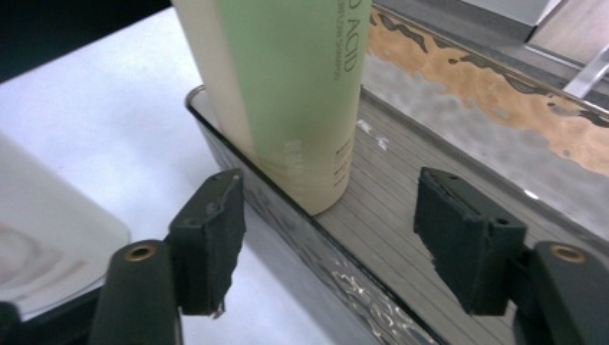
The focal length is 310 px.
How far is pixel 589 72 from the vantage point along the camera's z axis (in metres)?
1.140

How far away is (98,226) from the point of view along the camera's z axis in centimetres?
18.2

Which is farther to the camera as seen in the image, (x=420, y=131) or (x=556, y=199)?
(x=420, y=131)

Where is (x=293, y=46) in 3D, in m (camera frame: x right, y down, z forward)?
(-0.004, -0.043, 0.107)

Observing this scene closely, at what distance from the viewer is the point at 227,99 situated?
0.134 meters

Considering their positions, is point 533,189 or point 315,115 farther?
point 533,189

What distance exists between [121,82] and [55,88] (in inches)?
2.62

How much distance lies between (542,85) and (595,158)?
0.051 meters

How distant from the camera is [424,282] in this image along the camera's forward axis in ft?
0.617

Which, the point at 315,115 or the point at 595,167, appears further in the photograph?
the point at 595,167

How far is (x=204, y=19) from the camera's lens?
0.106 metres

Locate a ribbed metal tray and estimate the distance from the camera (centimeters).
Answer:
(401, 216), 21.3 centimeters

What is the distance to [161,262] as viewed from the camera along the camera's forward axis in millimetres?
62

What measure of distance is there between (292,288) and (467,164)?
156 millimetres

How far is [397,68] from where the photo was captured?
24.6 centimetres

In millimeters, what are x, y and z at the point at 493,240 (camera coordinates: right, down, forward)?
(42, 15, 69)

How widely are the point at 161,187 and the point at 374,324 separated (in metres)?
0.177

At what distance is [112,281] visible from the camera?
5.7cm
